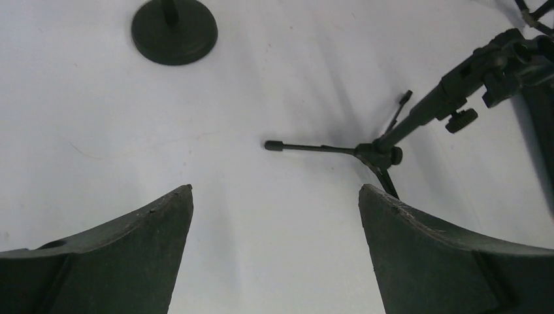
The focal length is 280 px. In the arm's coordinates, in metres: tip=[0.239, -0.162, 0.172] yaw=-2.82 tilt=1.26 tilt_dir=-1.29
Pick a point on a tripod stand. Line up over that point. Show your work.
Tripod stand: at (510, 65)
Going straight down, the gripper lands at: (259, 232)
Error right in the picture ≈ 0.140 m
Error up in the picture ≈ 0.077 m
Picture right, in the arm's axes = (cos(yaw), sin(yaw)) = (cos(-2.82), sin(-2.82)) = (-0.949, -0.316)
Picture up, in the arm's axes = (-sin(yaw), cos(yaw)) = (0.316, -0.949)
Move = error right × picture right + error up × picture up = 0.140 × (-0.949, -0.316) + 0.077 × (0.316, -0.949) = (-0.109, -0.117) m
New position = tip + move = (0.239, -0.162) + (-0.109, -0.117) = (0.130, -0.279) m
Length of the move = √((-0.109)² + (-0.117)²) = 0.160 m
Lined up to begin with (within 0.02 m)? 0.160 ≥ 0.02, so no
